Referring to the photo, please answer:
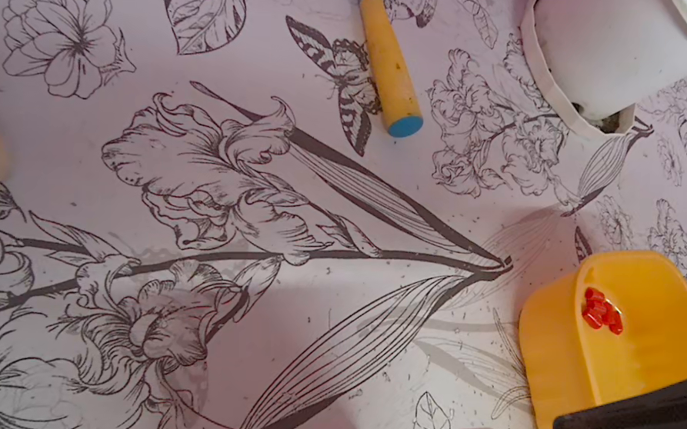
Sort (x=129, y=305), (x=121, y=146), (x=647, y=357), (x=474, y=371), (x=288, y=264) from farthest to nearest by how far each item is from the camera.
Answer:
(x=647, y=357) → (x=474, y=371) → (x=288, y=264) → (x=121, y=146) → (x=129, y=305)

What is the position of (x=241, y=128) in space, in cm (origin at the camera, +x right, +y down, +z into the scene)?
(-5.6, -4.5, 31.4)

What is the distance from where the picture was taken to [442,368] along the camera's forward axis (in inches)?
12.83

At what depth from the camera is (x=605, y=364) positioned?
1.318 feet

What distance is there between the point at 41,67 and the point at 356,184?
0.562 ft

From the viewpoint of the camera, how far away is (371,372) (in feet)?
0.987

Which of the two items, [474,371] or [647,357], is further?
[647,357]

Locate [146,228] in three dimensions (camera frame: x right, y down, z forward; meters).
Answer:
(-0.094, 0.008, 0.270)

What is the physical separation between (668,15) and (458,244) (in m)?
0.240

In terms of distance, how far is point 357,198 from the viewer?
33.7 cm

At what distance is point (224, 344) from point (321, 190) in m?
0.106

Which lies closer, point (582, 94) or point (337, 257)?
point (337, 257)

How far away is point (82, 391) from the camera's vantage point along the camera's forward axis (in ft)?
0.769

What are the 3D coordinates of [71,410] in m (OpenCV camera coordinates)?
(-0.111, 0.078, 0.230)

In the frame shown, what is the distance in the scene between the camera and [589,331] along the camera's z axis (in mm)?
403

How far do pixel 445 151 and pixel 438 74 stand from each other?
0.215ft

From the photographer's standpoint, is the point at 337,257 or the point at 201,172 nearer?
the point at 201,172

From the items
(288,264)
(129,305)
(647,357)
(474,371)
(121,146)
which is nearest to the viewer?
(129,305)

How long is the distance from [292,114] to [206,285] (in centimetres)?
11.7

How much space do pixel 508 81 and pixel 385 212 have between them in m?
0.203

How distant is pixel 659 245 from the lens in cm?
50.9

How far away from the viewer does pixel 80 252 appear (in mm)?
253

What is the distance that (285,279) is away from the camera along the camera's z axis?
295 millimetres
